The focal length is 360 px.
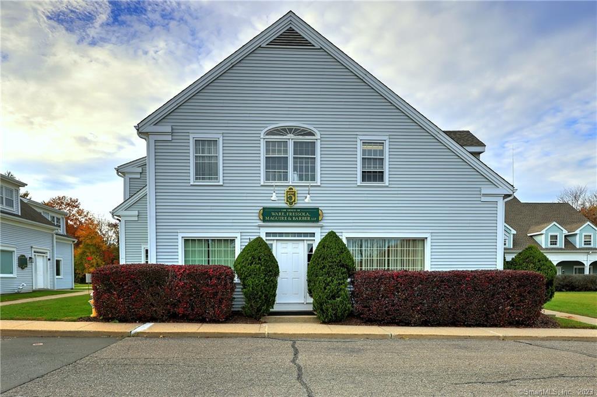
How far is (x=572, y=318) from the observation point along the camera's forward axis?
37.3ft

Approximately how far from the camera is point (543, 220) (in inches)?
1238

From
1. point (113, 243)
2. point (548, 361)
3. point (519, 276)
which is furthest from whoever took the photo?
point (113, 243)

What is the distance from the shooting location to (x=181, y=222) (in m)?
10.8

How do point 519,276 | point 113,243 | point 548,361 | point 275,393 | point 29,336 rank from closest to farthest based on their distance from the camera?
1. point 275,393
2. point 548,361
3. point 29,336
4. point 519,276
5. point 113,243

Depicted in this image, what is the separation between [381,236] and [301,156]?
3.59m

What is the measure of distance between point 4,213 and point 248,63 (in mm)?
17045

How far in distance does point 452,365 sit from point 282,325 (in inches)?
164

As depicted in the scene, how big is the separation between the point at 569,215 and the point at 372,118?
29.9 metres

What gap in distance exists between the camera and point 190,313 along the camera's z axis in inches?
359

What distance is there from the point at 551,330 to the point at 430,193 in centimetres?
479

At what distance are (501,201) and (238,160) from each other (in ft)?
28.0

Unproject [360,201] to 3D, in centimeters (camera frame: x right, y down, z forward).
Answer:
(196, 11, 1120)

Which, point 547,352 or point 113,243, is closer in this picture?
point 547,352

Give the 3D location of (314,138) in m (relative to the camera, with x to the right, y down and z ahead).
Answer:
(0.51, -1.90, 11.25)

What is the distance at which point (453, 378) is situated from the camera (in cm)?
549

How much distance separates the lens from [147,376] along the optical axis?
17.7 ft

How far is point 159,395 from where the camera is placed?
4.73 m

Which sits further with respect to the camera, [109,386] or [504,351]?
[504,351]

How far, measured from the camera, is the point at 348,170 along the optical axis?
36.9ft

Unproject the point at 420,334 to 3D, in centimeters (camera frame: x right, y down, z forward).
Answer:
(286, 320, 834)

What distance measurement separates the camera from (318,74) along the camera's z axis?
1137cm

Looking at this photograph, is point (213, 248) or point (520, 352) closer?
point (520, 352)
